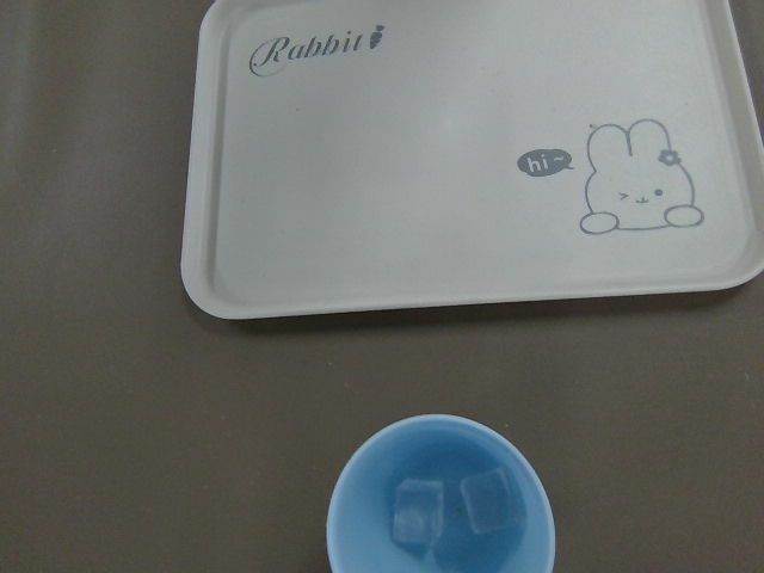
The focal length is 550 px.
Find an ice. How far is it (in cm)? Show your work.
Location: (418, 513)
Edge pixels: (416, 545), (421, 481)
Apparent span = √((421 - 416)² + (545 - 481)²) = 64 px
True span ≈ 2.8 cm
Depth = focal length · true span / apparent span = 550 · 2.8 / 64 = 24.1 cm
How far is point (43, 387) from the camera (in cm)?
31.6
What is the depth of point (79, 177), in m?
0.351
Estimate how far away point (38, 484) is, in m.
0.301
